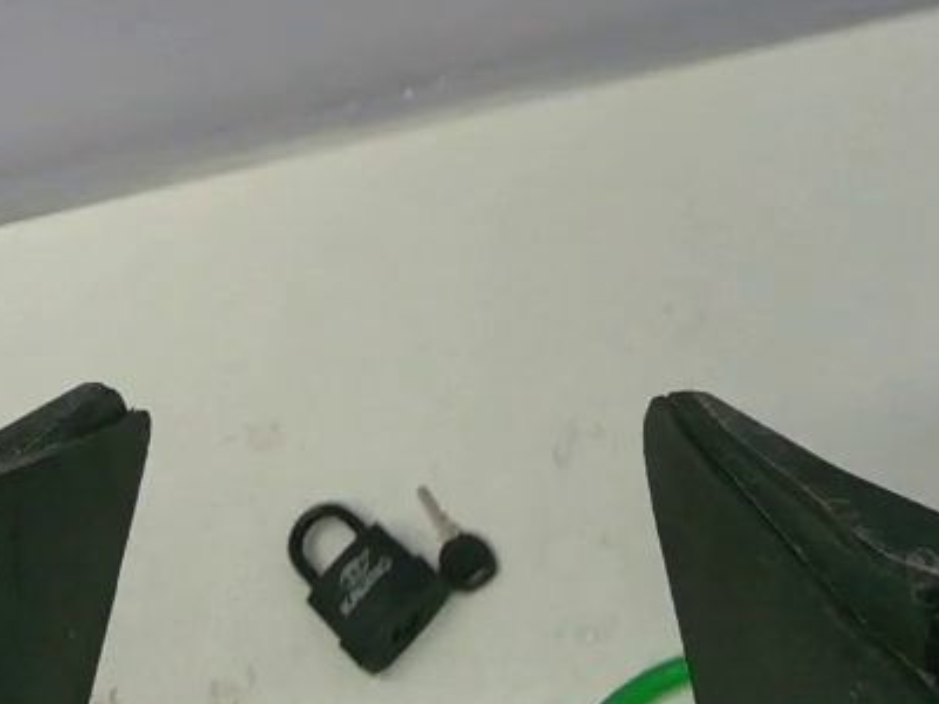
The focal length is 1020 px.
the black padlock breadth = 5.0 cm
